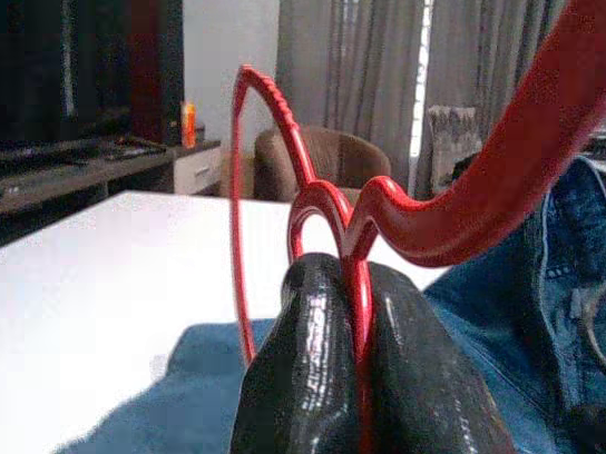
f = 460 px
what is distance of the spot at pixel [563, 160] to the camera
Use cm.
5.3 cm
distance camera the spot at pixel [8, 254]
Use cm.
57.8 cm
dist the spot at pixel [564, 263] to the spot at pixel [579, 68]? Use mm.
335 mm
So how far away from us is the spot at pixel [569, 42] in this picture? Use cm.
5.3 cm
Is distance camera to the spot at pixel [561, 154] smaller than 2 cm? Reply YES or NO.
NO
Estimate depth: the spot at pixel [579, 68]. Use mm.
52 mm
